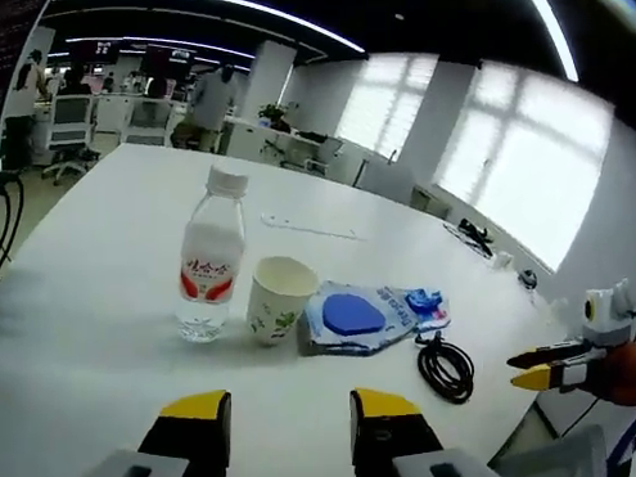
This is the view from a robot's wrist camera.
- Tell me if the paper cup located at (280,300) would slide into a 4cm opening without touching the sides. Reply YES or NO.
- NO
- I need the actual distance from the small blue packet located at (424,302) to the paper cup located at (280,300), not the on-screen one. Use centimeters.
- 33.7cm
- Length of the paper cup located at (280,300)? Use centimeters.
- 9.2cm
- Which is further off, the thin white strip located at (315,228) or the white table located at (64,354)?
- the thin white strip
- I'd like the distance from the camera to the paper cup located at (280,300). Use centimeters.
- 25.5cm
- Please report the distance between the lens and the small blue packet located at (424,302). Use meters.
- 0.466m
